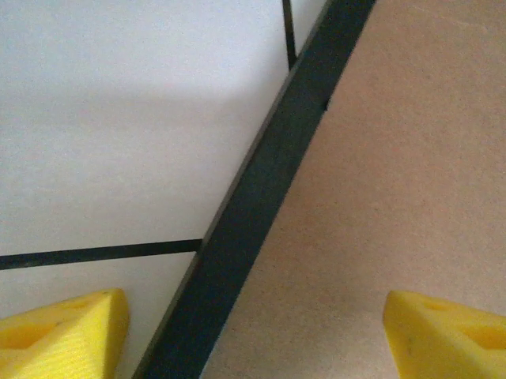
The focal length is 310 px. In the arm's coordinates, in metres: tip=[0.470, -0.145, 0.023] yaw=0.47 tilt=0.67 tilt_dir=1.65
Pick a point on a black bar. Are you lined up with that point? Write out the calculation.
Black bar: pixel (178, 353)
Going straight down, the gripper lands at: (245, 297)
Error right in the picture ~ -0.022 m
Error up in the picture ~ -0.014 m
Picture right, in the arm's axes = (cos(yaw), sin(yaw)) = (cos(0.47), sin(0.47)) = (0.892, 0.453)
Picture up, in the arm's axes = (-sin(yaw), cos(yaw)) = (-0.453, 0.892)
Move = error right * picture right + error up * picture up = -0.022 * (0.892, 0.453) + (-0.014) * (-0.453, 0.892) = (-0.013, -0.022) m
Goal = tip + move = (0.470, -0.145) + (-0.013, -0.022) = (0.457, -0.167) m
Distance to move = sqrt((-0.013)**2 + (-0.022)**2) = 0.026 m
Lined up (within 0.02 m)? 0.026 >= 0.02, so no
